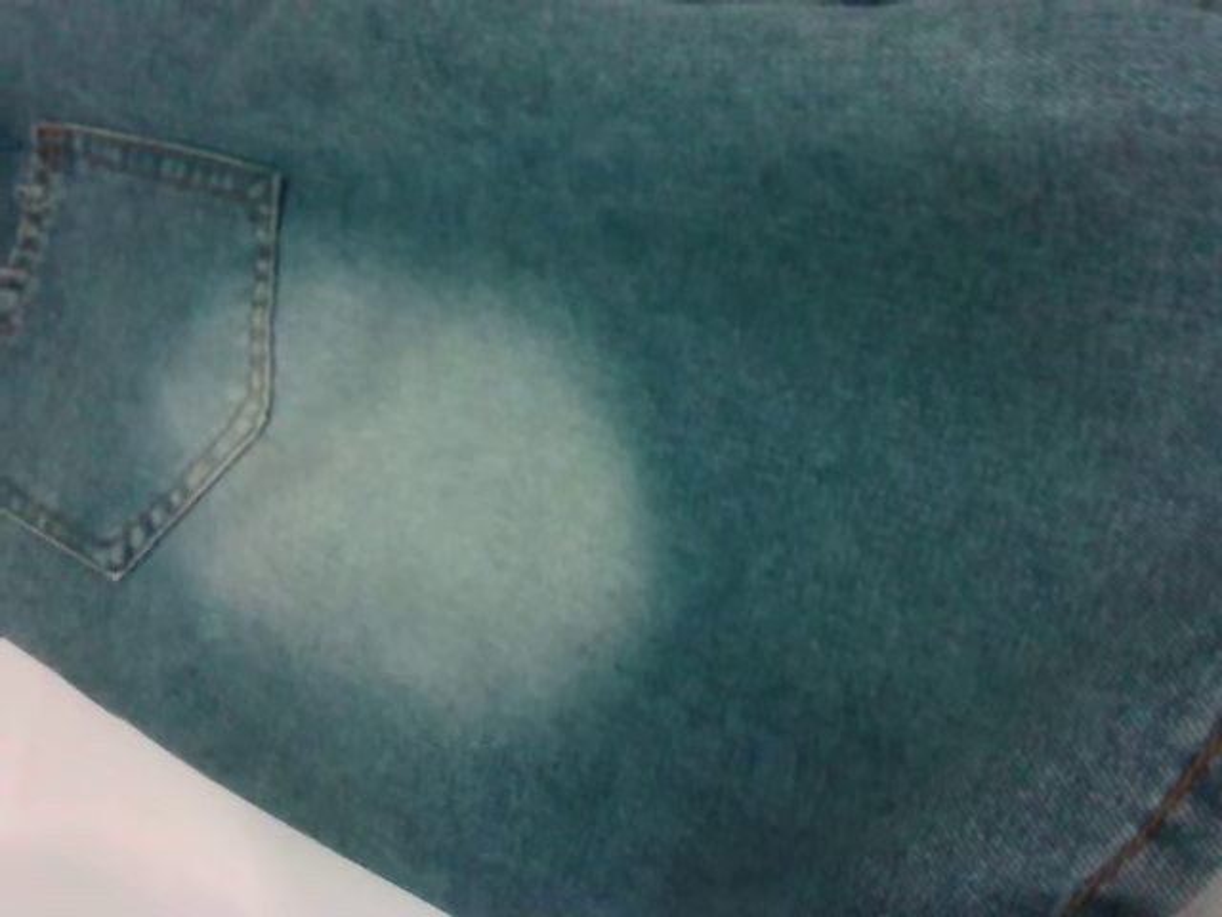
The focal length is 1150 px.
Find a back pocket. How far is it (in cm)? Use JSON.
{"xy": [138, 281], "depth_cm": 32.6}
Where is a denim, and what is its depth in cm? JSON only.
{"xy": [621, 453], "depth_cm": 23.7}
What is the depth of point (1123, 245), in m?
0.188
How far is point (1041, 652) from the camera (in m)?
0.191
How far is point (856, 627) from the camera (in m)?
0.206
